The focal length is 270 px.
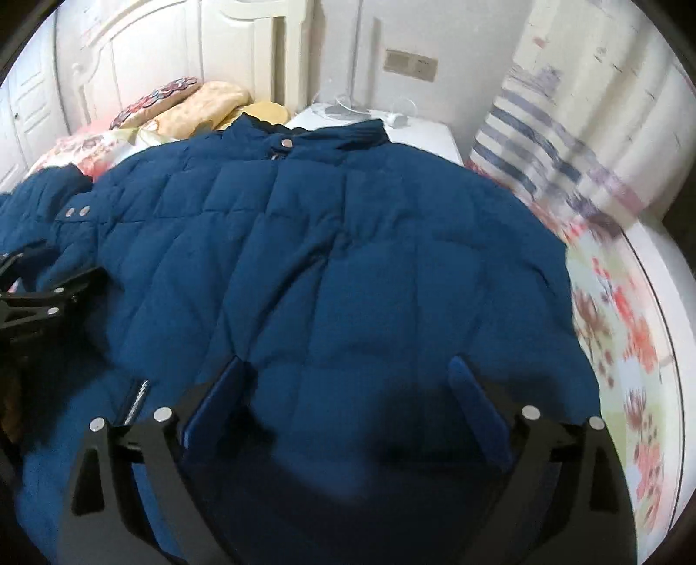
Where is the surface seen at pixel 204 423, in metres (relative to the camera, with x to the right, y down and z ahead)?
(-0.046, 0.044, 0.069)

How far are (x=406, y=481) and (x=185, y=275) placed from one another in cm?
14.0

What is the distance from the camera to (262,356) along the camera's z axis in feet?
0.351

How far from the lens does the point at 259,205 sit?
0.157 m

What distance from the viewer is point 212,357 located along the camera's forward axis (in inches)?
4.10

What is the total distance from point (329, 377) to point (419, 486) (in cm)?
5.7

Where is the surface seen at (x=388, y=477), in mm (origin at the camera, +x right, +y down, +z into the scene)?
(15, 72, 82)

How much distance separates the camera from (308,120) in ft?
2.275

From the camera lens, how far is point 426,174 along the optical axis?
20.3 centimetres

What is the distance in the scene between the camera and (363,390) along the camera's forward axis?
0.101 meters

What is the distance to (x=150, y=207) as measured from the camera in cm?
15.7

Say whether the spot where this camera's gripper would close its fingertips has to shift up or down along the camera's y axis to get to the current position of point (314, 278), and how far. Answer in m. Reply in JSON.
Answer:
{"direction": "up", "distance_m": 0.040}

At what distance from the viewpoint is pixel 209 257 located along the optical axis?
0.429 ft

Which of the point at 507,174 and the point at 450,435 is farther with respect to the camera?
the point at 507,174

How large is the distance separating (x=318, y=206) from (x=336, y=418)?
121 millimetres

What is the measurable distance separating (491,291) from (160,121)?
899mm

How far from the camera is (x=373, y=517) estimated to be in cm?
7.1

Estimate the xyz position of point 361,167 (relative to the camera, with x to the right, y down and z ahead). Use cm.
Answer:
(1.0, -9.6, 20.4)

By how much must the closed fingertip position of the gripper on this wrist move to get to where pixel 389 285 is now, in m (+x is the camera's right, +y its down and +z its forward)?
(0.018, -0.037, 0.001)

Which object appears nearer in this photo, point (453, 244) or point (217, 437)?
point (217, 437)

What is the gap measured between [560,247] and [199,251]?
267 mm

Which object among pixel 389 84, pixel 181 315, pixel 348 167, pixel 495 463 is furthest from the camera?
pixel 389 84

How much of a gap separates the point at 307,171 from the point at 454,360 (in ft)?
0.528

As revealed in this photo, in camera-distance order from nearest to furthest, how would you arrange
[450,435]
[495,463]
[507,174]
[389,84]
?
[495,463]
[450,435]
[507,174]
[389,84]

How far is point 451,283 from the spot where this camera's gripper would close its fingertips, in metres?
0.064

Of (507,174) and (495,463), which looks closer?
(495,463)

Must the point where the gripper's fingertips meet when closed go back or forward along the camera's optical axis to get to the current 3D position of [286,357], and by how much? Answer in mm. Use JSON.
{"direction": "back", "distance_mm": 21}
